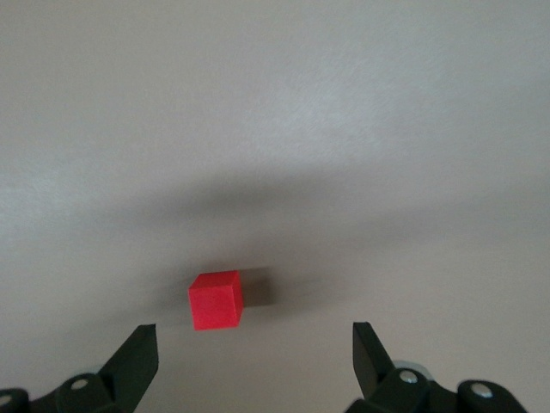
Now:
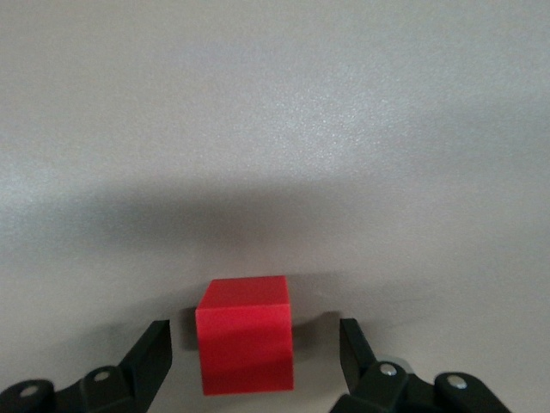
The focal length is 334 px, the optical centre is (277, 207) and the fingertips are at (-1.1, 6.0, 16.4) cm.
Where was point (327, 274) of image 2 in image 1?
[263, 268]
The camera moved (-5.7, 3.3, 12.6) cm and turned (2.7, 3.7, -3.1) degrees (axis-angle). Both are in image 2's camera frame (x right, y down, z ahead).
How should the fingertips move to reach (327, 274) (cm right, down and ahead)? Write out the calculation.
Same point in image 1: (263, 268)
Lens distortion: small
With the camera's turn undone = (263, 268) rotated by (-2.7, -3.7, 3.1) degrees = (237, 283)
Disparity in x = 237 − 327 = -90 px
Pixels from centre = 237 − 277 = -40 px
Depth = (focal length × move right − pixels from centre × move ahead) / disparity = (334 × (-5.7) − (-40) × 12.6) / (-90) = (-1903.8 − (-504)) / (-90) = -1399.8 / (-90) = 15.6 cm
Right of the camera = (x − centre x) × depth / focal length = (327 − 277) × 15.6 / 334 = 2.3 cm
Down from the camera = (y − centre y) × depth / focal length = (274 − 207) × 15.6 / 334 = 3.1 cm
From the fingertips = (right, down, depth) − fingertips = (2.3, 3.1, 15.6) − (-1.1, 6.0, 16.4) = (3.4, -2.9, -0.8) cm
Is that point where the fingertips would close? no
